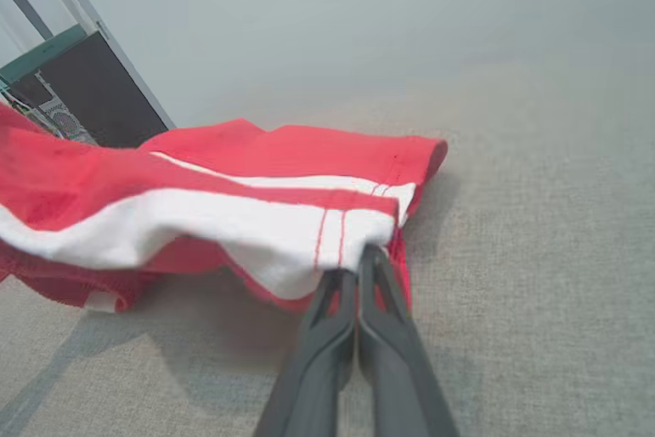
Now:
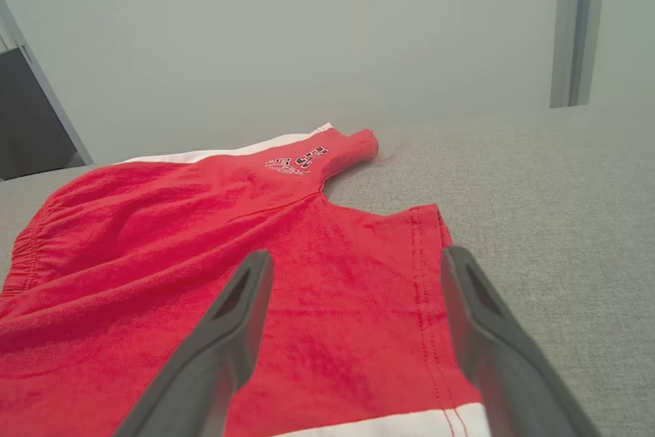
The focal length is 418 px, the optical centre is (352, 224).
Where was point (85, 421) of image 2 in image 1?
out of view
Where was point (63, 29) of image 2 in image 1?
[132, 0]
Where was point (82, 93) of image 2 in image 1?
[161, 67]
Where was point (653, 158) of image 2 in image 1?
out of view
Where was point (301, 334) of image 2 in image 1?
out of view
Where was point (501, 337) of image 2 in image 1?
on the gripper
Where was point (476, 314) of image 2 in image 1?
on the gripper
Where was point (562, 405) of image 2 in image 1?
on the gripper
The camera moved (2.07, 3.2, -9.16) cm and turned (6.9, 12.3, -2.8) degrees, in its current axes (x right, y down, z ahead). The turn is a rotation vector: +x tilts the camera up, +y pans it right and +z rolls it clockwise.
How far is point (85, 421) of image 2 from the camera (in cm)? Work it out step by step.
Same point in image 1: out of view, so can't triangulate
Estimated depth ≈ 19.9 cm
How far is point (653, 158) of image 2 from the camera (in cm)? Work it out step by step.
Same point in image 1: out of view, so can't triangulate
Estimated depth ≈ 30.6 cm
